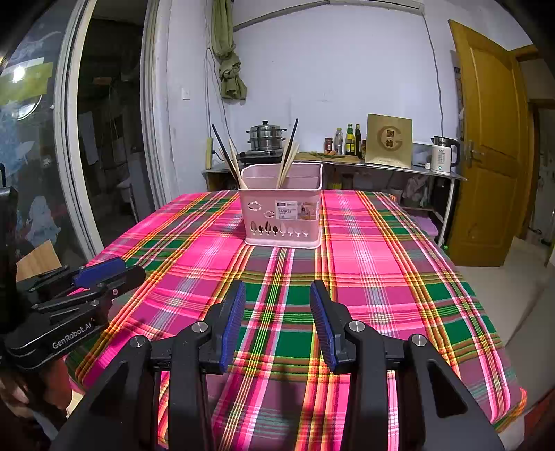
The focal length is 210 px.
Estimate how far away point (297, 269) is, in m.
0.329
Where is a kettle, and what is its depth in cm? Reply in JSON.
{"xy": [442, 149], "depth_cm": 93.2}
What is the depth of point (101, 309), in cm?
9.3
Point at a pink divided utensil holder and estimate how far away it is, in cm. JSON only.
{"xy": [280, 218], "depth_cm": 37.5}
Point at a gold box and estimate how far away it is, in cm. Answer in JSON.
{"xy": [388, 133], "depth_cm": 102.6}
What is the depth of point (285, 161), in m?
0.363
